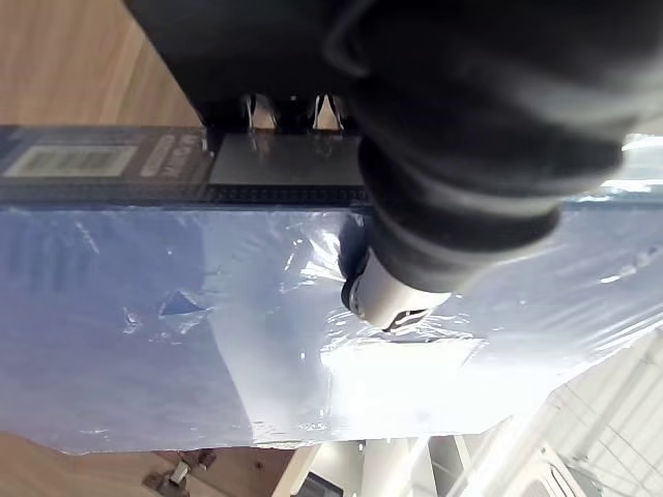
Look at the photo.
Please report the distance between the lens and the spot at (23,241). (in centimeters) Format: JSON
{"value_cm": 7.8}
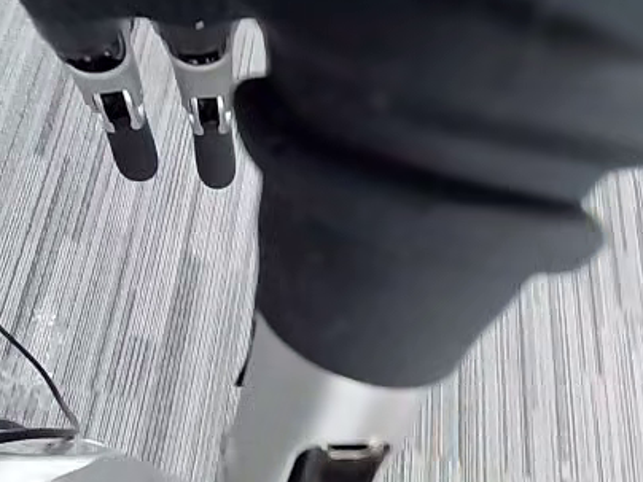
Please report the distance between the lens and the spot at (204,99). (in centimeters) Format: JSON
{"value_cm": 14.6}
